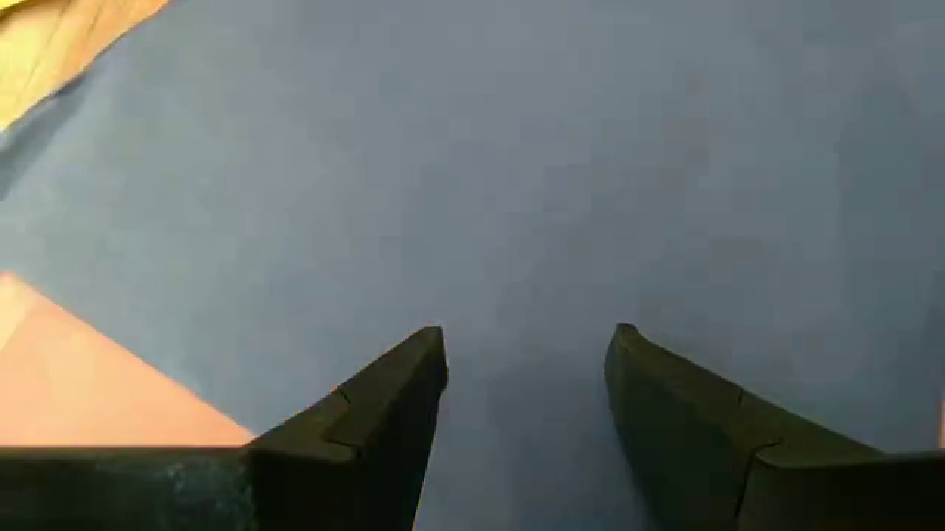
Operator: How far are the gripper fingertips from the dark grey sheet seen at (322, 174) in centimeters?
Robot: approx. 8.7 centimeters
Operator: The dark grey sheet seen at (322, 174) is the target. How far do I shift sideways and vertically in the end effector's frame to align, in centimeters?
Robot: left 5.9 centimeters, up 3.2 centimeters
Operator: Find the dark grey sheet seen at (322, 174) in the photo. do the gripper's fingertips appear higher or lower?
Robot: lower
